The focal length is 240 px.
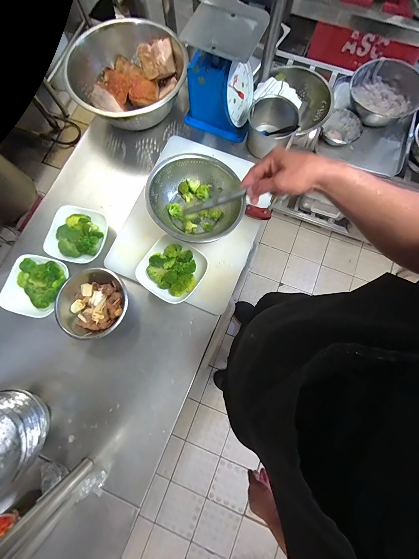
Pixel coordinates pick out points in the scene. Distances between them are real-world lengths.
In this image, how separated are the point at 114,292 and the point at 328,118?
1095 millimetres

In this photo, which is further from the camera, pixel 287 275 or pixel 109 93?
pixel 287 275

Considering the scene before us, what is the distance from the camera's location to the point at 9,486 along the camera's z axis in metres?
0.474

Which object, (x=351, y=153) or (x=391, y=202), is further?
(x=351, y=153)

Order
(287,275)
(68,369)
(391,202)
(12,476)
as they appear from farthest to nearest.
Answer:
(287,275) → (68,369) → (12,476) → (391,202)

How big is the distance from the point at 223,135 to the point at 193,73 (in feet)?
0.577

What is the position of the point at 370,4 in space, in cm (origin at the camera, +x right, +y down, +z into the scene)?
(38.9, -66.4, 58.7)

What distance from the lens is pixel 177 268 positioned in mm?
593

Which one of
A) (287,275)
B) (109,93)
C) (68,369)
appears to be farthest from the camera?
(287,275)

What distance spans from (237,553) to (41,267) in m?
1.543

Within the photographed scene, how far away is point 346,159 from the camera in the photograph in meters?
1.015

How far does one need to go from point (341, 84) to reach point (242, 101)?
0.692 m

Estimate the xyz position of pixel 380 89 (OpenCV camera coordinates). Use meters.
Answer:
(0.705, -0.783, 0.999)

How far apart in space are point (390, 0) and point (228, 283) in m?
0.777

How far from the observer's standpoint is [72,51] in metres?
0.646

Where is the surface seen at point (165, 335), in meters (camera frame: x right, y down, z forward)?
(-0.110, 0.141, 0.611)

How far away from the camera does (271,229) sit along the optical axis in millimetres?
1523

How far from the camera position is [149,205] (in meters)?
0.544

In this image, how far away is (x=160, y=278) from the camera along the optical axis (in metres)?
0.600

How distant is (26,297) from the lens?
0.607 metres

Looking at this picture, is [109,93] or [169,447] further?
[169,447]

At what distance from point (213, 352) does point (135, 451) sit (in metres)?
0.825

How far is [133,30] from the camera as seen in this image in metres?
0.669
